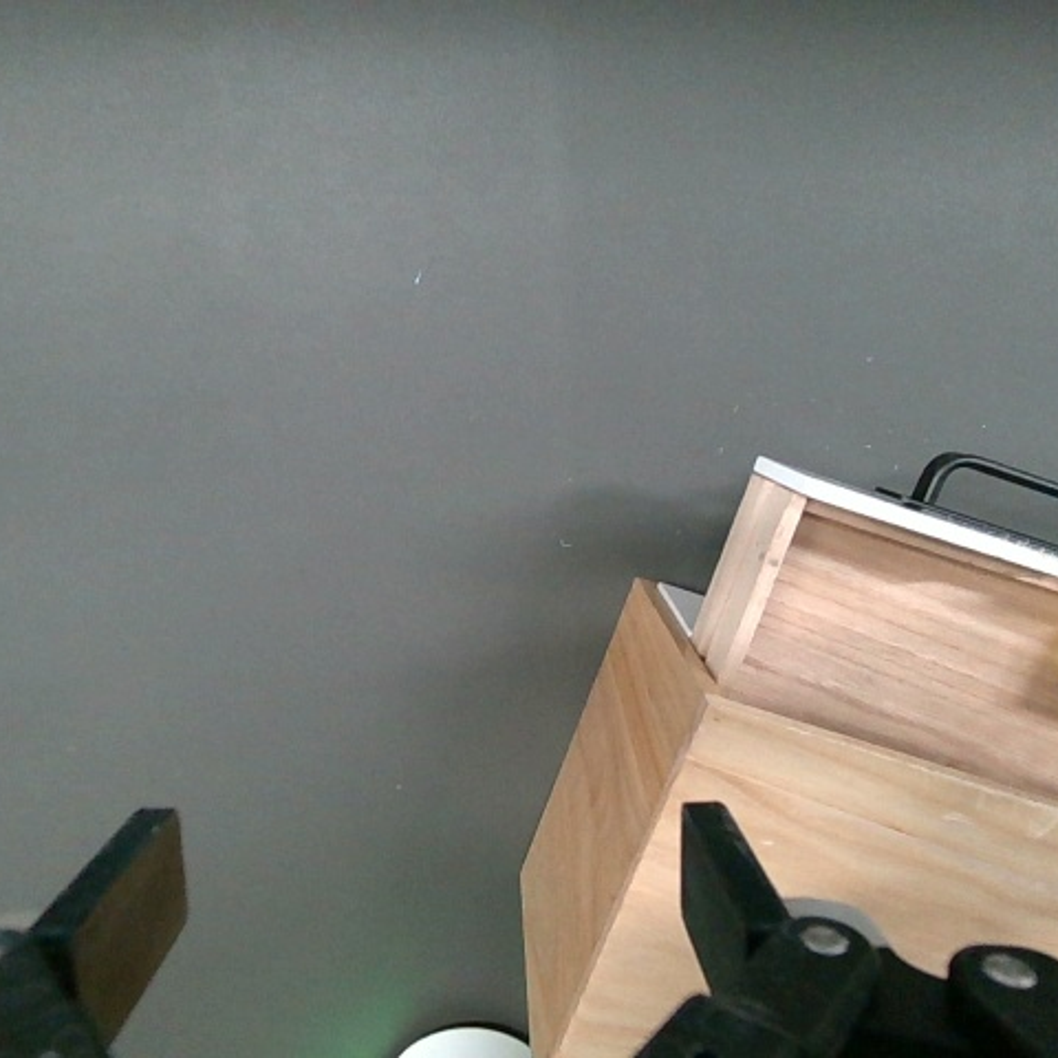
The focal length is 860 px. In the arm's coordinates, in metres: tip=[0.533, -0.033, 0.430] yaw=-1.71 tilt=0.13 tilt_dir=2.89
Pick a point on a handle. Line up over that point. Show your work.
Handle: at (940, 468)
Going straight down, the gripper lands at: (483, 492)
Gap right in the image ≈ 0.244 m
Gap up in the image ≈ 0.031 m
Image right, in the arm's axes = (cos(yaw), sin(yaw)) = (cos(-1.71), sin(-1.71)) = (-0.139, -0.990)
Image up, in the arm's axes = (-sin(yaw), cos(yaw)) = (0.990, -0.139)
Move = gap right × image right + gap up × image up = 0.244 × (-0.139, -0.990) + 0.031 × (0.990, -0.139) = (-0.003, -0.246) m
New position = tip + move = (0.533, -0.033) + (-0.003, -0.246) = (0.530, -0.279) m
Length of the move = √((-0.003)² + (-0.246)²) = 0.246 m
Lined up to begin with (within 0.02 m)? 0.246 ≥ 0.02, so no
